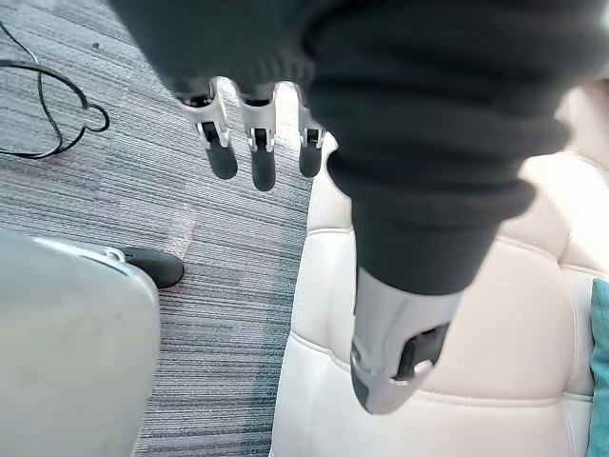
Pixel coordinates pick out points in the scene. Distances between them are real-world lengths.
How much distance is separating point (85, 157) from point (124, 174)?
6.8cm

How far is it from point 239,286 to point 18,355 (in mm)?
511

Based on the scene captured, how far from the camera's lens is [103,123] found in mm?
551

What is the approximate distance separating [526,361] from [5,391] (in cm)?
42.7

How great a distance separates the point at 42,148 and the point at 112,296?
0.557 metres

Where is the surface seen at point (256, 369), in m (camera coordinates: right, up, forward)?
(-0.116, -0.276, 0.597)

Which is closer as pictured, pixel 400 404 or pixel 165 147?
pixel 400 404

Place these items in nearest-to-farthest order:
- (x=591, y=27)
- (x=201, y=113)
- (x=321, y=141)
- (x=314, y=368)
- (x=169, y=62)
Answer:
(x=591, y=27)
(x=169, y=62)
(x=201, y=113)
(x=321, y=141)
(x=314, y=368)

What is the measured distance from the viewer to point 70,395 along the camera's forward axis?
0.369 feet

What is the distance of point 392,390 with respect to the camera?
0.079 m

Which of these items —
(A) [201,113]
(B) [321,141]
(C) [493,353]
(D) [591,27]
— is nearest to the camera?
(D) [591,27]

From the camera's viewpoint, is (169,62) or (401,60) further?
(169,62)

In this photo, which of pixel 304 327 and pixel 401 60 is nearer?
pixel 401 60

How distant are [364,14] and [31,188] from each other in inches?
26.06

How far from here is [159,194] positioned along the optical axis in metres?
0.568

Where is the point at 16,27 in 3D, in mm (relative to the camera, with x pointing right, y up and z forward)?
(-540, 382, 509)

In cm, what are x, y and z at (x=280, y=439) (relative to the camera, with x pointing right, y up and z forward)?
(-5.5, -34.5, 49.1)

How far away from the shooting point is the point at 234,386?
0.577 metres

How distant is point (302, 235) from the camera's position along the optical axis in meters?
0.674

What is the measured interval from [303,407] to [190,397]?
0.244 meters

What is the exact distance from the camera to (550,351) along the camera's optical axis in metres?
0.352

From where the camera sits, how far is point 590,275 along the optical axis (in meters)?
0.439

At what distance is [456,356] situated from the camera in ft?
0.989
